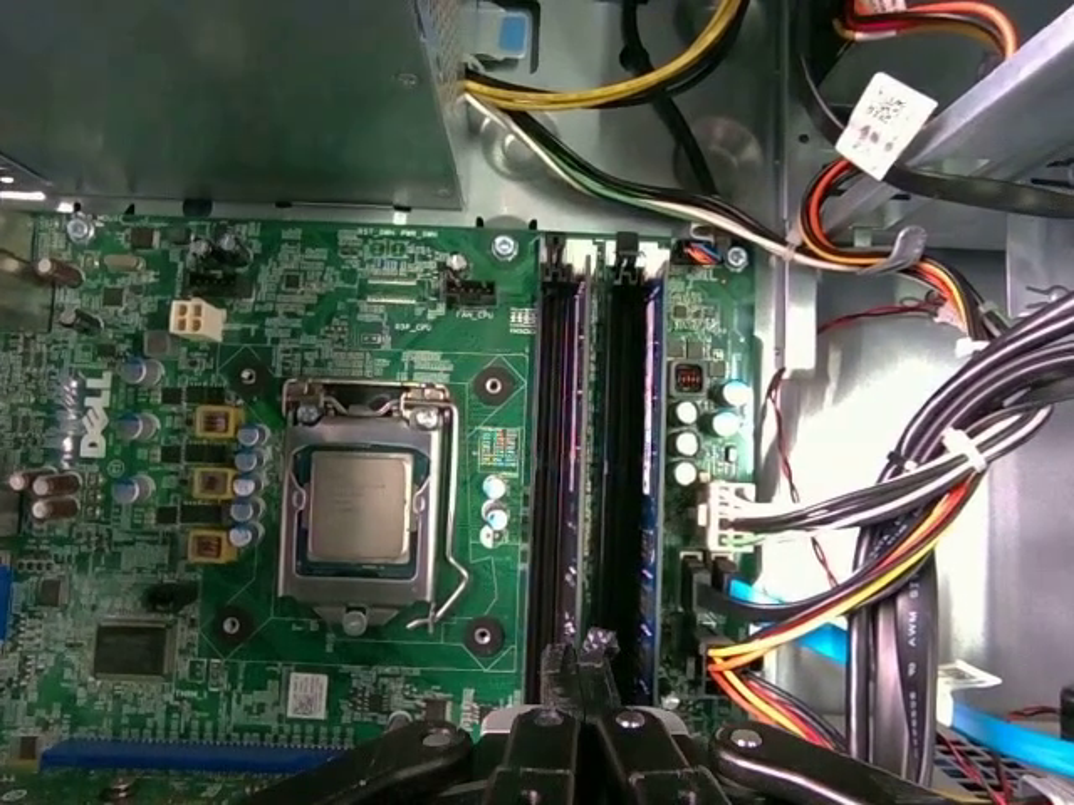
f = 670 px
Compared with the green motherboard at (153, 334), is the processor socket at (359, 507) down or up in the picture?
Down.
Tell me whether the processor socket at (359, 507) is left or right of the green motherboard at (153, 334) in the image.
Right.
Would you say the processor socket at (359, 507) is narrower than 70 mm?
Yes.
